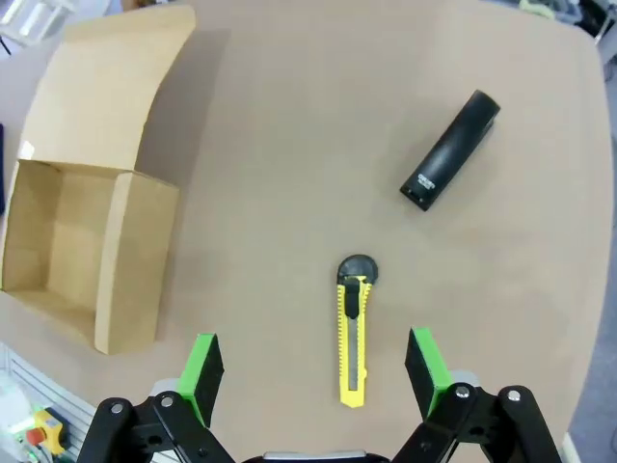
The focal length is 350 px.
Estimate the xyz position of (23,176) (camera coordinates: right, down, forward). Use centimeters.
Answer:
(-38.4, -8.4, 35.2)

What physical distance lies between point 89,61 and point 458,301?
498mm

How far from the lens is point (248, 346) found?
34.8cm

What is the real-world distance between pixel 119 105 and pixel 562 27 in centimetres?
52.2

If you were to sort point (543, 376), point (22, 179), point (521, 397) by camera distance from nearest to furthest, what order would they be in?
1. point (521, 397)
2. point (543, 376)
3. point (22, 179)

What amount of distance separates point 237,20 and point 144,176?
9.22 inches

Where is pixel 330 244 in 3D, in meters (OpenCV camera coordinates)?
(0.020, 0.006, 0.337)

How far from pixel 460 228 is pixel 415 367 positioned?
0.21 metres

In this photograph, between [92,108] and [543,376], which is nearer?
[543,376]

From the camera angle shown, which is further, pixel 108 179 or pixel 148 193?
pixel 108 179

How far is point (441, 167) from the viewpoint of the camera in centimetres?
28.0

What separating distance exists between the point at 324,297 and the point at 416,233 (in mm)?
107

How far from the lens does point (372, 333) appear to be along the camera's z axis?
12.70 inches

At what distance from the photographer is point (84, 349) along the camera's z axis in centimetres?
39.7

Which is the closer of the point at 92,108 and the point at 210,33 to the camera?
the point at 92,108

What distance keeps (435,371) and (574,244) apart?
28.4cm

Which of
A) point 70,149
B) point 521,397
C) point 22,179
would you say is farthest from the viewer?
point 22,179

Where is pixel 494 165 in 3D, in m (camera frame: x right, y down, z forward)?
(0.181, -0.072, 0.307)

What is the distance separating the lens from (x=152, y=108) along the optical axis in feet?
1.29

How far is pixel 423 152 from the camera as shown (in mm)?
323

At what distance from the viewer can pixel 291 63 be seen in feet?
1.17

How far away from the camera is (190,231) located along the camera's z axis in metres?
0.37

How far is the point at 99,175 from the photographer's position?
0.38 metres
